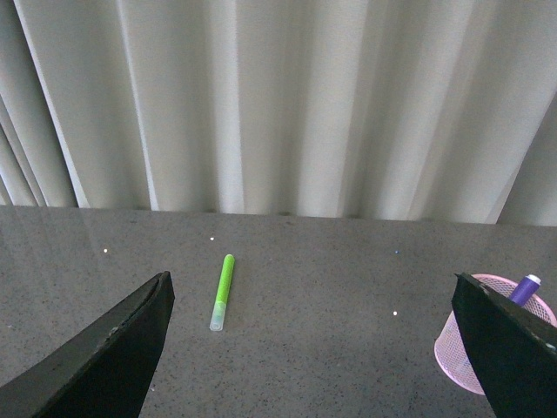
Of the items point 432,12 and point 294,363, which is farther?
point 432,12

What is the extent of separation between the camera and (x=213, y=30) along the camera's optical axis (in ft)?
1.630

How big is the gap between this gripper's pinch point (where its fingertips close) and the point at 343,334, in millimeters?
360

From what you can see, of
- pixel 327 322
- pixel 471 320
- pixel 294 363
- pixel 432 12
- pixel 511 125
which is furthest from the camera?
pixel 511 125

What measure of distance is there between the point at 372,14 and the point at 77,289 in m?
0.558

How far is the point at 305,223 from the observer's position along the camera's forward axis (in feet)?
2.089

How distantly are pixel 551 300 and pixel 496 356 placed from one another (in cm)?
54.4

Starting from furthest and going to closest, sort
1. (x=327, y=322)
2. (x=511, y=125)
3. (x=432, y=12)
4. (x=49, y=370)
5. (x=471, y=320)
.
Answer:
(x=511, y=125), (x=432, y=12), (x=327, y=322), (x=471, y=320), (x=49, y=370)

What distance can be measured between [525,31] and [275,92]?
378mm

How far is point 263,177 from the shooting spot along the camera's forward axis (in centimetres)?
62.5

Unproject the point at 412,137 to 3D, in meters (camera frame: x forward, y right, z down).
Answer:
(0.574, 0.224, -0.127)

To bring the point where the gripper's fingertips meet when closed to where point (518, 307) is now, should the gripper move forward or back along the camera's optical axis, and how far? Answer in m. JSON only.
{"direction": "back", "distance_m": 0.019}

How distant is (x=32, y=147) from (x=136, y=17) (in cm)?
28.8

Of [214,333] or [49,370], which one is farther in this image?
[214,333]

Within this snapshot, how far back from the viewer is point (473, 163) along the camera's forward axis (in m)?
0.626

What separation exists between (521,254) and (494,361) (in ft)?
2.039

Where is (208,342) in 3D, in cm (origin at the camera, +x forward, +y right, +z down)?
(41.1, -8.3, 15.3)

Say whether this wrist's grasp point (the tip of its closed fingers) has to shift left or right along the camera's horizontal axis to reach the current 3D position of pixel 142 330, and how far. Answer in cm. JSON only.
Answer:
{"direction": "left", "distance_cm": 4.1}

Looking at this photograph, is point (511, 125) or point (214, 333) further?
point (511, 125)

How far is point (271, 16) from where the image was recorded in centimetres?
48.0

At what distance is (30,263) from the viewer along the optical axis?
513 millimetres

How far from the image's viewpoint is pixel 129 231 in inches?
23.27

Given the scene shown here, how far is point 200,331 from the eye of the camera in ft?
1.389

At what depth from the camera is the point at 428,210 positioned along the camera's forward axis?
0.692 meters

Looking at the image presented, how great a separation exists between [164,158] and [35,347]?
1.083 ft

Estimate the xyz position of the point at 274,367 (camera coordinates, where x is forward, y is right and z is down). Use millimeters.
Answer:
(389, -4, 172)

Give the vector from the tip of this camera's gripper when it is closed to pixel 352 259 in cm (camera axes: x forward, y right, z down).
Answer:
(45.2, 10.9, 5.2)
